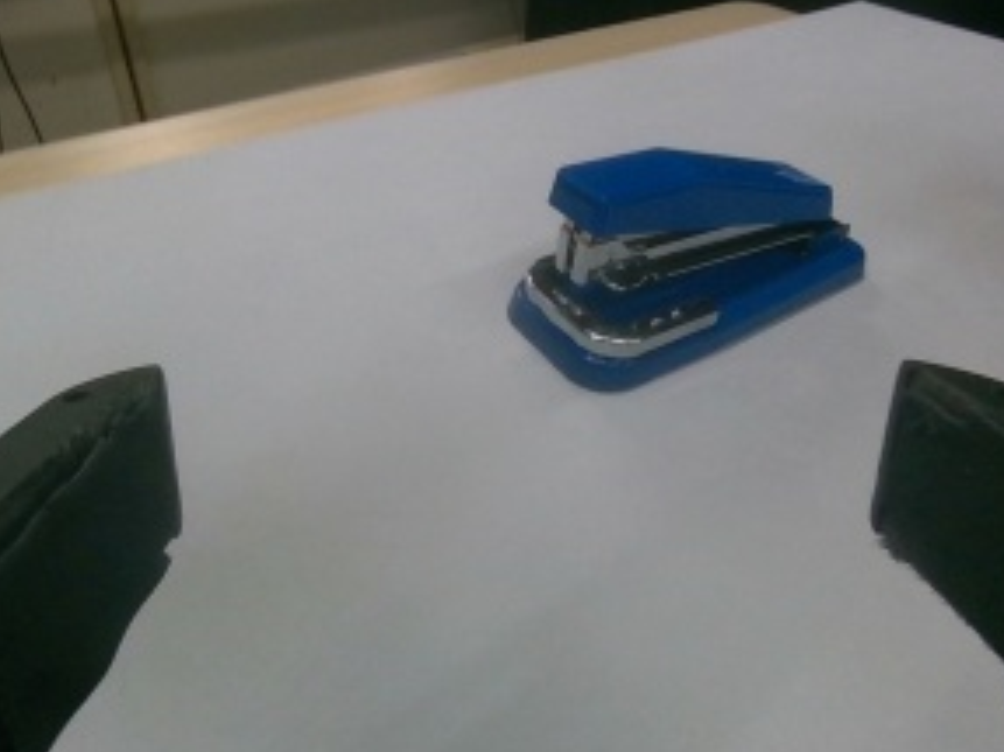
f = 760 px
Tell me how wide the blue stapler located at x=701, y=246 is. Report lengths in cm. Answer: 7.0 centimetres
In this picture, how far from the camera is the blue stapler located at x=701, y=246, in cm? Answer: 25.2 centimetres
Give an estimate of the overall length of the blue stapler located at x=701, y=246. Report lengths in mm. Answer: 112 millimetres
